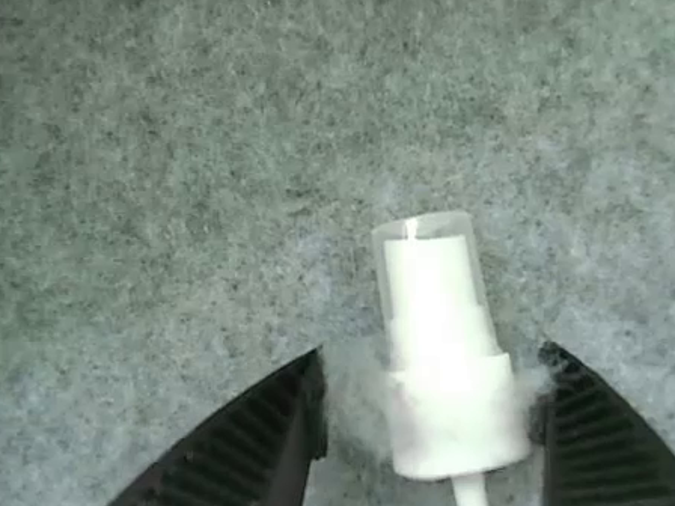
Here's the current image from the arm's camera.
Q: Can you tell how far the spot at pixel <20, 71> is from the camera? (in centimeters) Round it. Write numbers in words.
A: fourteen centimetres
Q: Can you tell how far the spot at pixel <455, 240> is from the camera? (in centimeters) Round it. Write numbers in words.
A: eleven centimetres
Q: Can you tell how far the spot at pixel <588, 303> is from the camera? (in centimeters) Round it. Write numbers in words.
A: eleven centimetres
Q: Can you tell how far the spot at pixel <92, 9> is from the camera? (in centimeters) Round it. Write numbers in words.
A: thirteen centimetres
